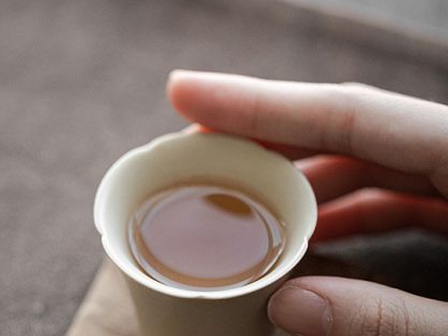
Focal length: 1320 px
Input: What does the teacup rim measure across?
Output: approx. 6.2 cm
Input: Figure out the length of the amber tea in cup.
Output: approx. 4.7 cm
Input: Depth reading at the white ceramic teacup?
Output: approx. 37.7 cm
